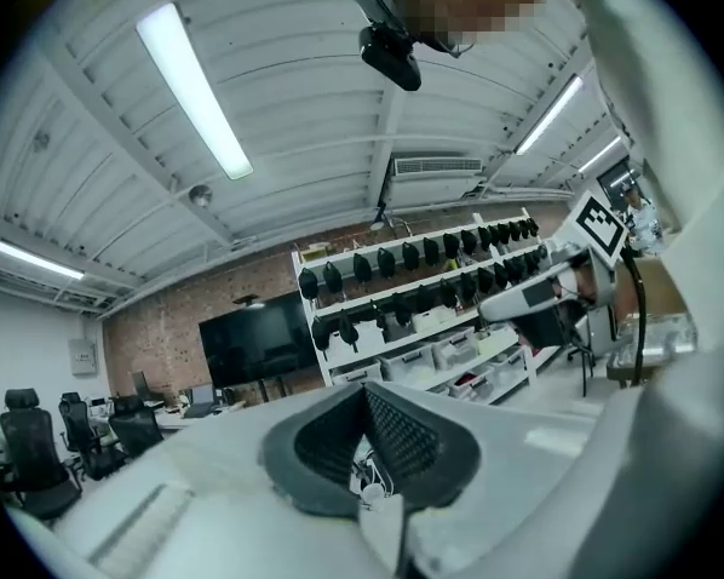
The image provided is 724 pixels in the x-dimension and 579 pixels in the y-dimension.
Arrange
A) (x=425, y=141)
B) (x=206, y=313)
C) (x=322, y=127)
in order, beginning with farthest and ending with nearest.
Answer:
1. (x=206, y=313)
2. (x=425, y=141)
3. (x=322, y=127)

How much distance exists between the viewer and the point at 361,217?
7.158ft

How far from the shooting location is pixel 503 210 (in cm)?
259.8

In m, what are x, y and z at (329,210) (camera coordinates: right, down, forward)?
(-0.434, -1.084, 2.350)

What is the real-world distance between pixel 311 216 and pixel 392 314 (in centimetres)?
177.3

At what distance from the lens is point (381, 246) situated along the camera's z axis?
5.113ft

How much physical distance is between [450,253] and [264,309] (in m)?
1.786

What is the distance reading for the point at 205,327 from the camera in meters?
1.479

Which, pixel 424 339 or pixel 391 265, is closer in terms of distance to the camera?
pixel 391 265

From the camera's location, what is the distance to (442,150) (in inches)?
68.38

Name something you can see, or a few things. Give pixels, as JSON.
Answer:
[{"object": "ribbed ceiling", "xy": [304, 82]}]

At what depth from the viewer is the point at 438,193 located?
2.103 meters

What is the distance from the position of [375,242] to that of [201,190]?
183.7 centimetres

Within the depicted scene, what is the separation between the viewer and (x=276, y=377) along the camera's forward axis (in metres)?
1.462

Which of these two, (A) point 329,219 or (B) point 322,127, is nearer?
(B) point 322,127

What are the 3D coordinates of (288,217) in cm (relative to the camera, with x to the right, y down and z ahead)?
(-97.3, -96.3, 223.6)

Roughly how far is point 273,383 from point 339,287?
4.520 ft

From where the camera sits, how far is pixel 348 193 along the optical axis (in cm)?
213.8
